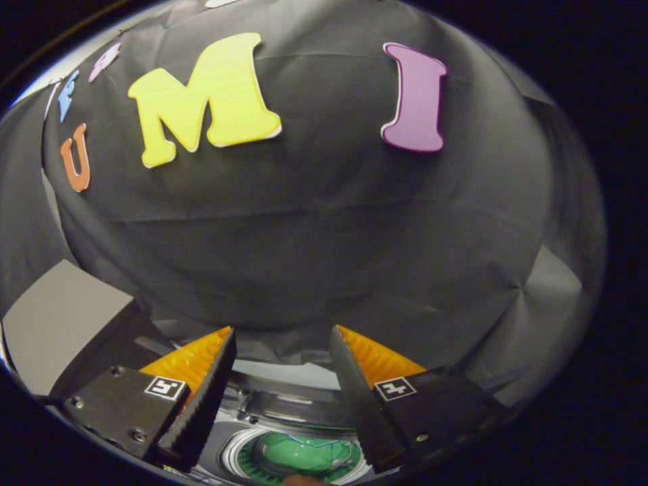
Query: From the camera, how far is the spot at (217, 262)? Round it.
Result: 54 centimetres.
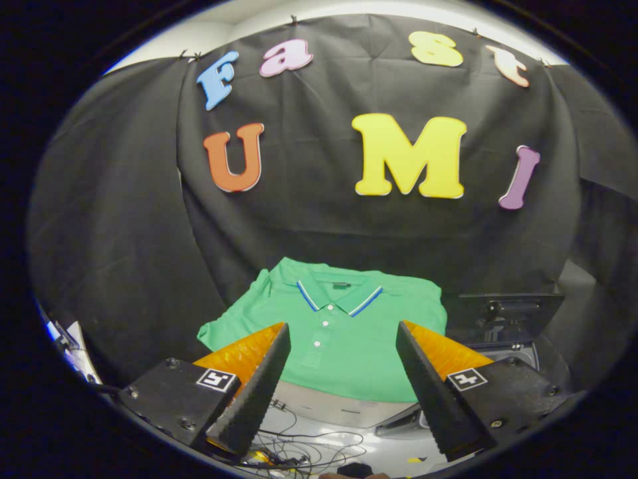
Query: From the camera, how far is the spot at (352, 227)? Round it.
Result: 82 centimetres.
